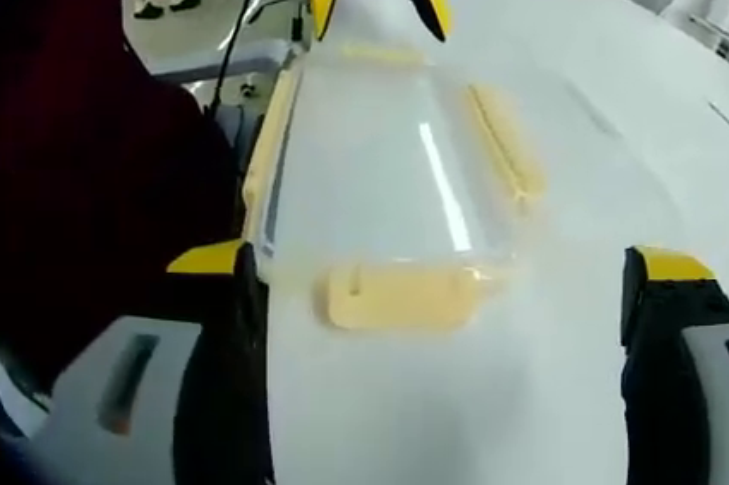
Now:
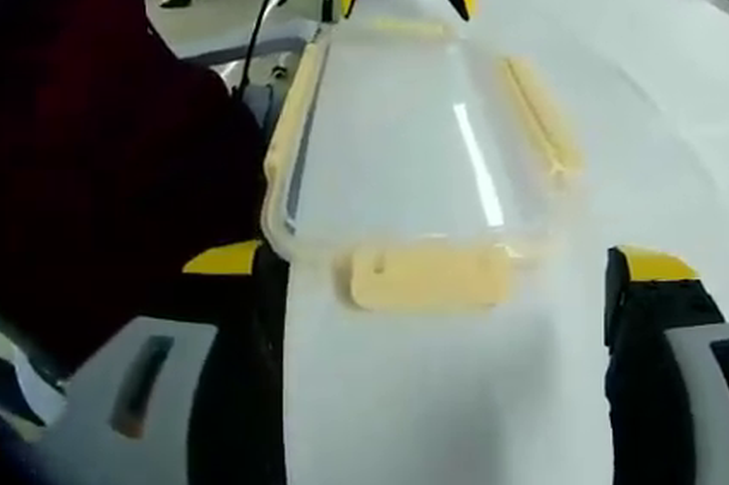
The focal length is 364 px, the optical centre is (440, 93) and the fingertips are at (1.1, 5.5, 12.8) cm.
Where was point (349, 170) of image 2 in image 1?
[323, 195]
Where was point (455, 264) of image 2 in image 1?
[425, 286]
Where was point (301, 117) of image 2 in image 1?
[277, 141]
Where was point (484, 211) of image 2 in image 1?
[451, 236]
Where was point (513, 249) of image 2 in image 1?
[480, 272]
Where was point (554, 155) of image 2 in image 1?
[517, 182]
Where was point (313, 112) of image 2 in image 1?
[287, 136]
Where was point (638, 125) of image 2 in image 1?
[601, 151]
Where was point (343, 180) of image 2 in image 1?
[318, 205]
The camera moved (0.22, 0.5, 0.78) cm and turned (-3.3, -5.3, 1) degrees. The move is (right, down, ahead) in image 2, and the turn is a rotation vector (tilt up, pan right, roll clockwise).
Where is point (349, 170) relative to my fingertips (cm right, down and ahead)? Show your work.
Same point in image 1: (323, 195)
Lens distortion: too large to triangulate
Depth by eye ≈ 17.3 cm
Right of the camera ≈ -4.5 cm
Down from the camera ≈ 3.8 cm
Offset = (right, down, depth) - fingertips = (-4.5, 3.8, 17.3) - (1.1, 5.5, 12.8) = (-5.6, -1.7, 4.5) cm
Between the fingers? no
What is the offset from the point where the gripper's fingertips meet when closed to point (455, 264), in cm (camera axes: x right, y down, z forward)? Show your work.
Same point in image 1: (425, 286)
Lens distortion: too large to triangulate
Depth by eye ≈ 13.9 cm
Right of the camera ≈ 0.6 cm
Down from the camera ≈ 7.1 cm
Offset = (right, down, depth) - fingertips = (0.6, 7.1, 13.9) - (1.1, 5.5, 12.8) = (-0.5, 1.6, 1.1) cm
Between the fingers? maybe
